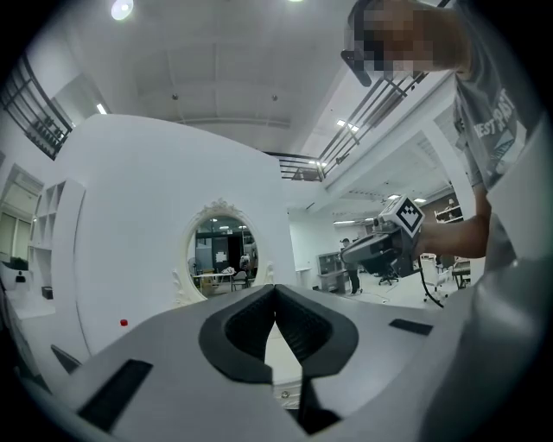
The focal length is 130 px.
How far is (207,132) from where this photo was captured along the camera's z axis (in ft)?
3.245

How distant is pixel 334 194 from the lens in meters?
2.881

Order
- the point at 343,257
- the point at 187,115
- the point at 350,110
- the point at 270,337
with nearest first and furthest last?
the point at 343,257 → the point at 270,337 → the point at 187,115 → the point at 350,110

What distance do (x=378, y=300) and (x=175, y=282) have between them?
12.417 ft

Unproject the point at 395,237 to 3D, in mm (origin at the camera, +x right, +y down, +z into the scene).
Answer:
(258, 36, 224)

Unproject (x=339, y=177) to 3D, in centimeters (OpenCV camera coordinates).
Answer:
(137.4, -95.7, 261.0)

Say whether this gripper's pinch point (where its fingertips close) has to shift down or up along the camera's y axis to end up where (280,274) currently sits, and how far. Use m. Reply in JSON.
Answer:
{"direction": "down", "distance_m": 0.297}

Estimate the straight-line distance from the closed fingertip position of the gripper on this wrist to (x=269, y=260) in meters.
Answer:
0.720

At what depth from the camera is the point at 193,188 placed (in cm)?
80.3

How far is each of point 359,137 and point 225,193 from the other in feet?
9.352

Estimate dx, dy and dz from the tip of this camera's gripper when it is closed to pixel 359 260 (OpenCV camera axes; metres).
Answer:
(0.175, 0.033, 0.142)

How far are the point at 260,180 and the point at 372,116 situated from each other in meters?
2.719

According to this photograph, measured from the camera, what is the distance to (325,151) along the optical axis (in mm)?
3208

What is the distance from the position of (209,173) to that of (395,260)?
1.090 metres

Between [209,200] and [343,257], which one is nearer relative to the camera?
[343,257]

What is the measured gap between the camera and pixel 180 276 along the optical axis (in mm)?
620

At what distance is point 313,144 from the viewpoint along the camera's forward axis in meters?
5.562

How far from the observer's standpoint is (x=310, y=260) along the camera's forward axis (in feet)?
12.661

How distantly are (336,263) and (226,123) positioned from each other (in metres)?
6.353

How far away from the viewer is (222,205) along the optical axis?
77.7 cm

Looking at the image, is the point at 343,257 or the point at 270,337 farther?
the point at 270,337

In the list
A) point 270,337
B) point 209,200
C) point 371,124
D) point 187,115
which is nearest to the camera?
point 270,337

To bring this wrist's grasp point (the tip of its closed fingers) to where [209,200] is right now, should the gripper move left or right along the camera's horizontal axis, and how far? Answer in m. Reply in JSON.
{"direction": "left", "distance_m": 0.450}

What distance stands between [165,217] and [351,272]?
4173 millimetres

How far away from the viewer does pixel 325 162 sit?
3442mm

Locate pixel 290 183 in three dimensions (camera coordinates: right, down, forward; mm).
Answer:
(332, -861, 2896)
